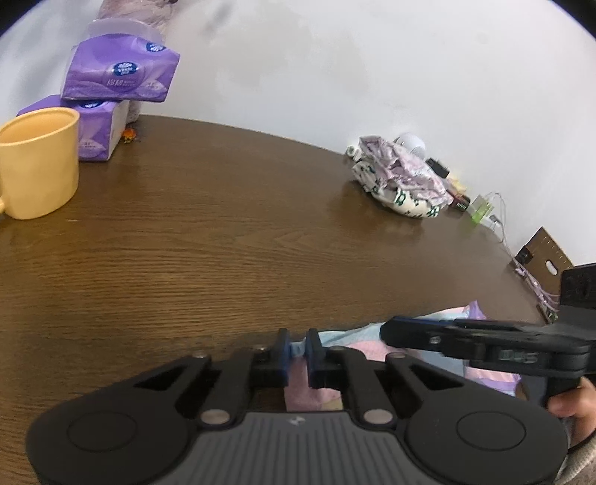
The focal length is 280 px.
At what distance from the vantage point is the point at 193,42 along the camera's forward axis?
34.1 cm

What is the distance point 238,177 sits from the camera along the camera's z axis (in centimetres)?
33.6

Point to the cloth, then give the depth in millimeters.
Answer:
(298, 349), 155 millimeters

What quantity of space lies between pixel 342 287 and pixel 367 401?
0.651 feet

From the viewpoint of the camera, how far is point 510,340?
0.379 ft

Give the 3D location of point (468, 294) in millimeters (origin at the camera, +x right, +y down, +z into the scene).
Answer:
(266, 39, 376)

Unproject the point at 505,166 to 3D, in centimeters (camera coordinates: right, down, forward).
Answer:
(86.7, -43.4, 86.3)

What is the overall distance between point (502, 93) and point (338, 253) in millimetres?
907

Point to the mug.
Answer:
(37, 164)

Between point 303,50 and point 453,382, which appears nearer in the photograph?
point 453,382

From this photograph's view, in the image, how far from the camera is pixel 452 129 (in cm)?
66.6

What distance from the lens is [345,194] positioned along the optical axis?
43.5 centimetres

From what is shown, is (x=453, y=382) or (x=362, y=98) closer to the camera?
(x=453, y=382)

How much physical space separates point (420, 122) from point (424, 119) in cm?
1.5

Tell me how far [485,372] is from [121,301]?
0.362 metres

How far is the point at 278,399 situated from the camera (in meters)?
0.159

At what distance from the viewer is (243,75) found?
0.424 metres

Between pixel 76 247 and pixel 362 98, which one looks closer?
pixel 76 247

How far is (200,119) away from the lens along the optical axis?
0.459 m
